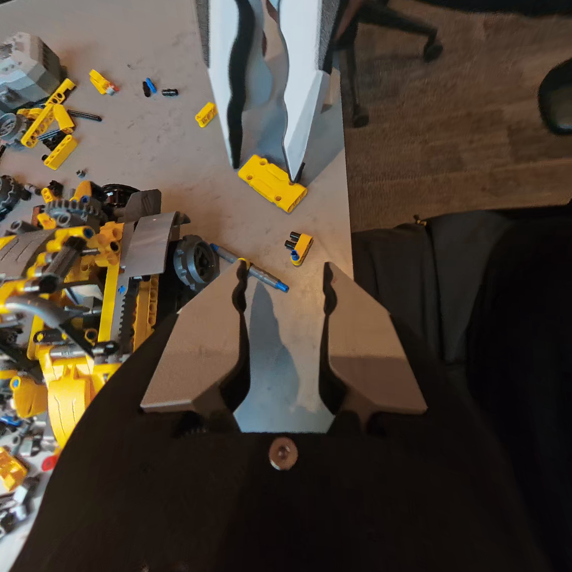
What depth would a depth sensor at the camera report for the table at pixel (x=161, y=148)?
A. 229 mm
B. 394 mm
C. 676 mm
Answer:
A. 229 mm
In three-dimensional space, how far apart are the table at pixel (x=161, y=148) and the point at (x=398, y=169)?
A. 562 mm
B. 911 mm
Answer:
B. 911 mm
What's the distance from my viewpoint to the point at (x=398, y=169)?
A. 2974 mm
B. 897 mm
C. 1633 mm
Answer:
B. 897 mm
